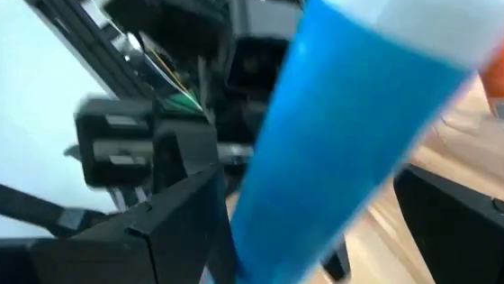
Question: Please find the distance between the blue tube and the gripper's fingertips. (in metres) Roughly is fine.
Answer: 0.05 meters

